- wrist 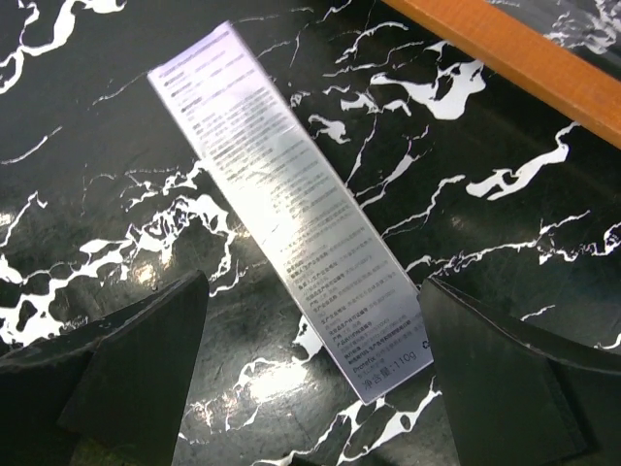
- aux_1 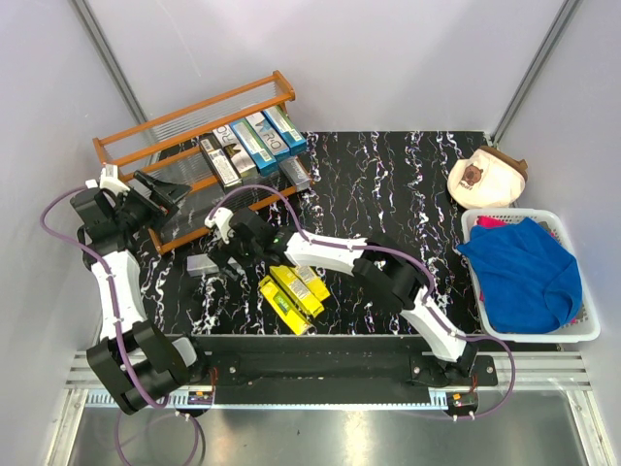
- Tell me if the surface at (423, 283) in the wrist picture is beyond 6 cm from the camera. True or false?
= True
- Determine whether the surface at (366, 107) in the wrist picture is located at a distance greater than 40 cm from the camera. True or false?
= False
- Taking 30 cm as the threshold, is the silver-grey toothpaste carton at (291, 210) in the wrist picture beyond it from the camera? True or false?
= False
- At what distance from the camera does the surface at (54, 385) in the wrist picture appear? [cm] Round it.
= 6
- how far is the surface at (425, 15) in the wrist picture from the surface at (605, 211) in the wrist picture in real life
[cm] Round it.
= 13
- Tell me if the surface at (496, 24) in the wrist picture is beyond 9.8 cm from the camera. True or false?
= True
